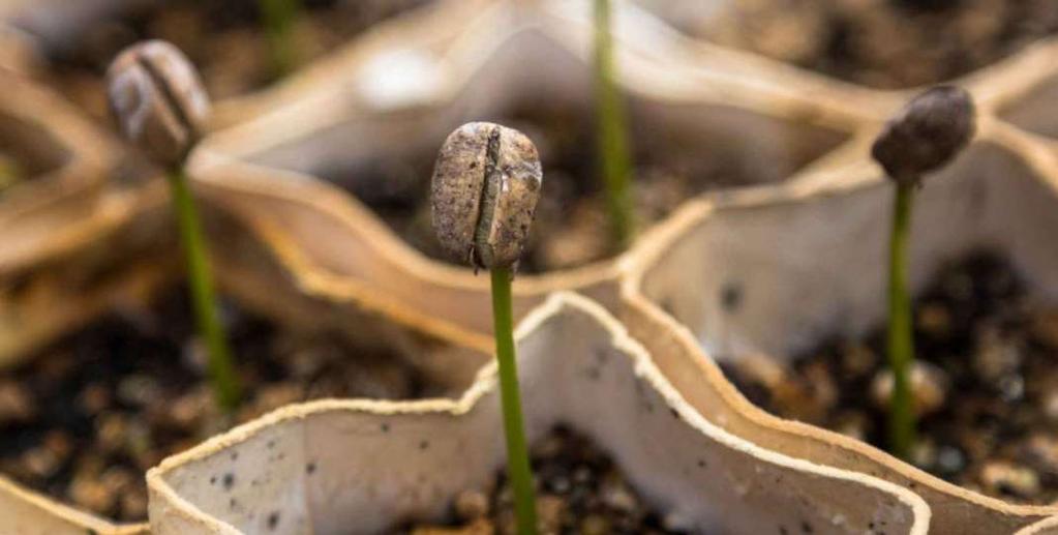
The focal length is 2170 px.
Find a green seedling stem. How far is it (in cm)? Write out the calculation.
Location: (901, 326)
Edge pixels: (901, 182), (903, 457)
Span in the image = sqrt((903 - 901)**2 + (457 - 182)**2) = 275 px
Real span ~ 2.5 cm
Depth = focal length * real span / span in the image = 2170 * 2.5 / 275 = 19.7 cm
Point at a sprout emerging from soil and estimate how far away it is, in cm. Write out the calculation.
Location: (906, 169)
Edge pixels: (889, 448), (931, 89)
Span in the image = sqrt((931 - 889)**2 + (448 - 89)**2) = 361 px
Real span ~ 3.1 cm
Depth = focal length * real span / span in the image = 2170 * 3.1 / 361 = 18.6 cm
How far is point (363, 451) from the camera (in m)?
0.19
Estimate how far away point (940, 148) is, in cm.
18.4
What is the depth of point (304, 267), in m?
0.22
